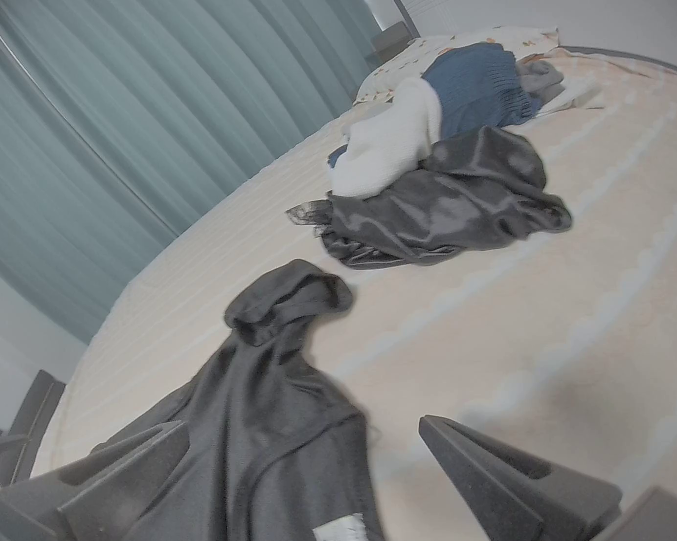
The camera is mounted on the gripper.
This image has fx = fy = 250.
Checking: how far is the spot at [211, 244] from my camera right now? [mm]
641
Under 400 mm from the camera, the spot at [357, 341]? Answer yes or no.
Yes.
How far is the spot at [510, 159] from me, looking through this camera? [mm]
184
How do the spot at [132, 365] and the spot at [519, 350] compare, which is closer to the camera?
spot at [519, 350]
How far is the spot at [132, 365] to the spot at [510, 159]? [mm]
647
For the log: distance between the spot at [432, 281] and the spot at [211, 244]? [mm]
614
